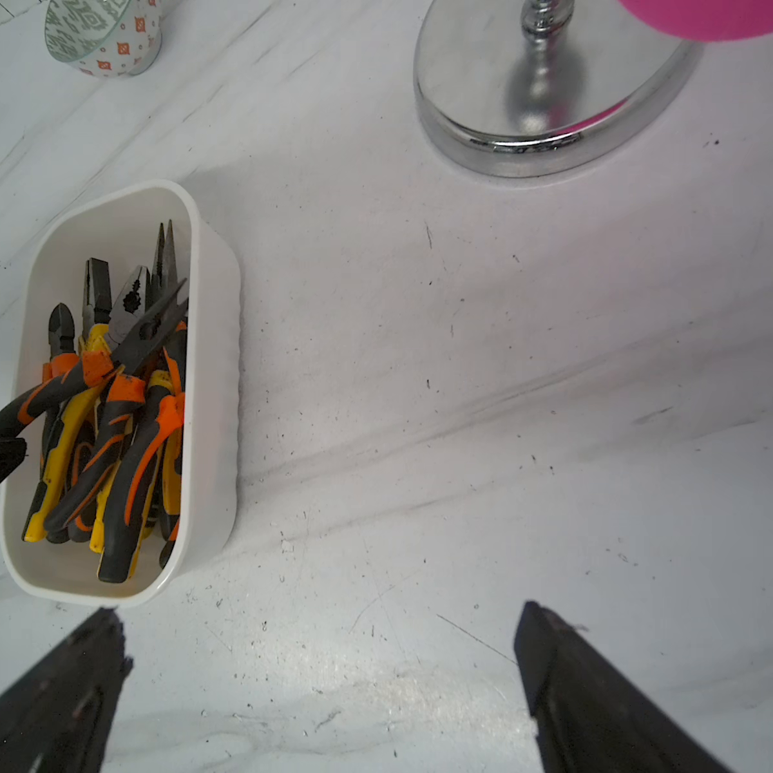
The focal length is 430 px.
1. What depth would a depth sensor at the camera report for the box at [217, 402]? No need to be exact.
roughly 266 mm
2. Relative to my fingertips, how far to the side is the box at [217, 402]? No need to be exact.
67 mm to the left
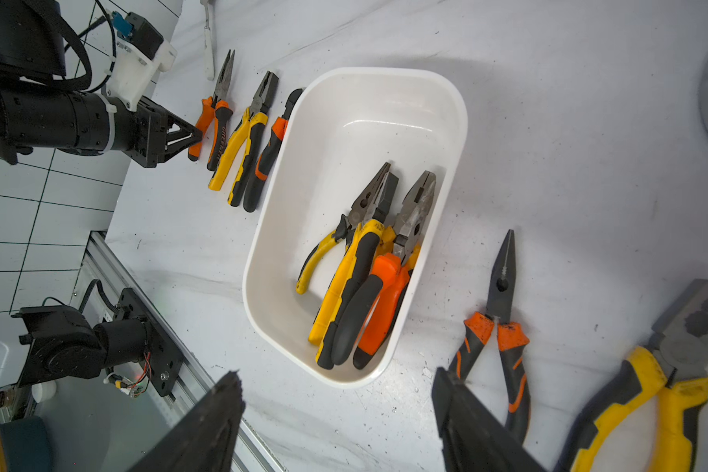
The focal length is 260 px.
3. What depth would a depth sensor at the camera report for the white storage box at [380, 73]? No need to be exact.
roughly 223 mm
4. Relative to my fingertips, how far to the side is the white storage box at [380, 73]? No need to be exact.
33 mm to the right
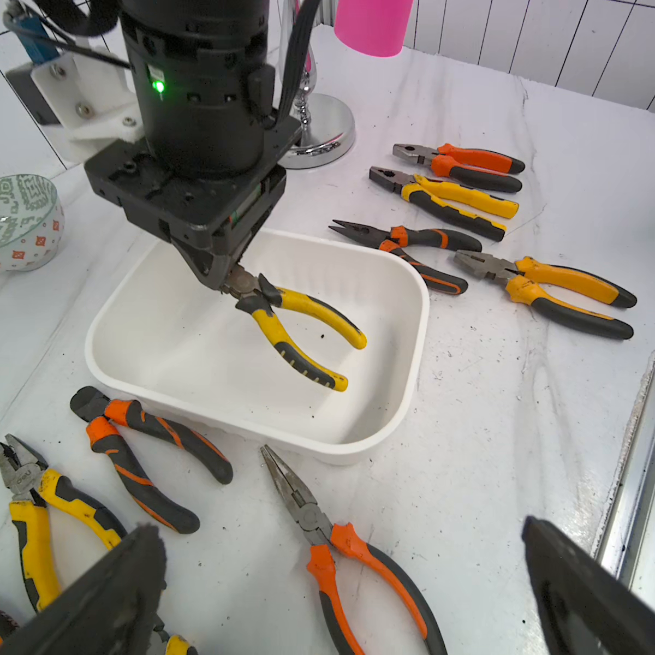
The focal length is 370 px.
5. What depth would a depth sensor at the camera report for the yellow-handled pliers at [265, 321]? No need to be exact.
roughly 232 mm
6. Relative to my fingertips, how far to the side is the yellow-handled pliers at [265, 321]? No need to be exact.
43 mm to the left
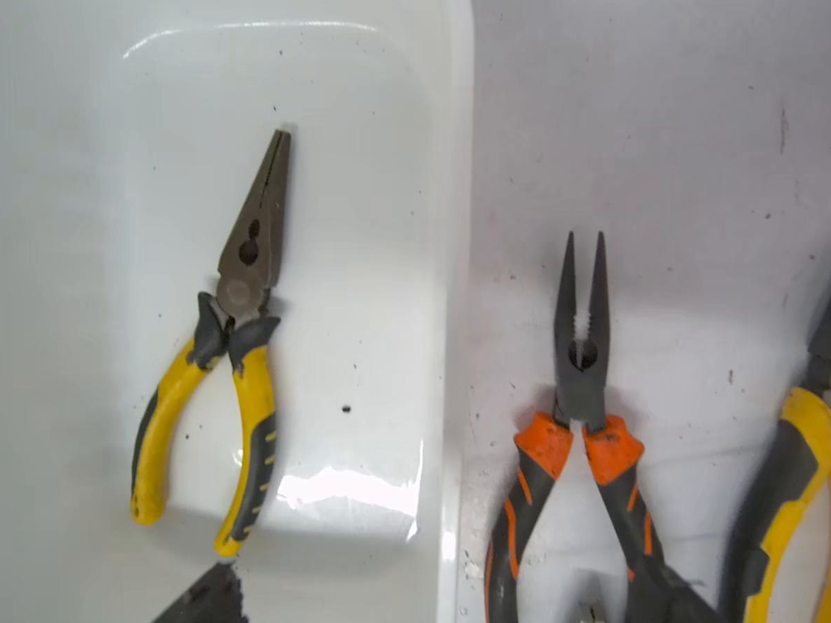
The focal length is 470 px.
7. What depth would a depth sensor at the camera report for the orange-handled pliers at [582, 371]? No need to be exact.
roughly 173 mm
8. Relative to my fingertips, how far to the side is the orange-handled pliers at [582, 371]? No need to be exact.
52 mm to the right
